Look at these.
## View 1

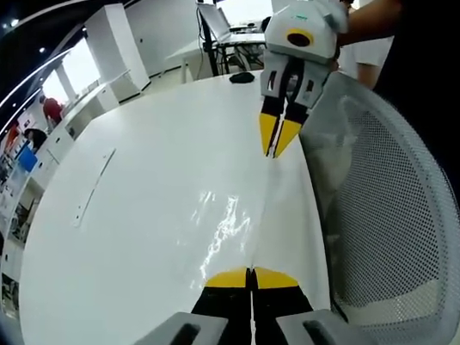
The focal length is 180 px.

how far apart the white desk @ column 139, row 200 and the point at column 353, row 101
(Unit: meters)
0.471
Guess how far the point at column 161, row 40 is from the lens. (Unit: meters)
3.055
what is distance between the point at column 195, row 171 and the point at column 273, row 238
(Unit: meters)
0.213
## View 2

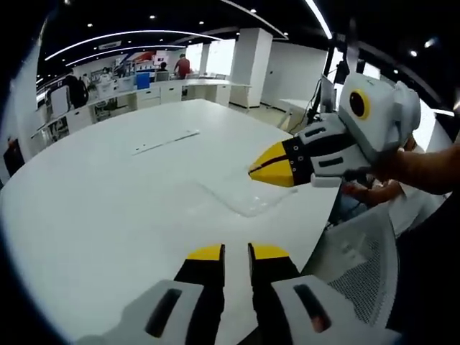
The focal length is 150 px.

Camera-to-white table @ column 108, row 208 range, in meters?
0.273
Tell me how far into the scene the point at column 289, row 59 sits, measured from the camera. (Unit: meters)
3.068
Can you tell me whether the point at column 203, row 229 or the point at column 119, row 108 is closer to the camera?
point at column 203, row 229
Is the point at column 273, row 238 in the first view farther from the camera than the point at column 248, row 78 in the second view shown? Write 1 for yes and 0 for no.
0
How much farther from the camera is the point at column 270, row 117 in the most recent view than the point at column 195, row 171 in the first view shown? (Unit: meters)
2.901
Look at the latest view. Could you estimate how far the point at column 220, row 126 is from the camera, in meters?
0.730
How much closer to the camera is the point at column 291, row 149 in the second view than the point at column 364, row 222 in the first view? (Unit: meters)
0.037
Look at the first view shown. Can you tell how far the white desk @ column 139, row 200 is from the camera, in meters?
0.370
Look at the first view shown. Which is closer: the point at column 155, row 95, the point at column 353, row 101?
point at column 353, row 101
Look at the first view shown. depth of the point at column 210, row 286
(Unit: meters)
0.079
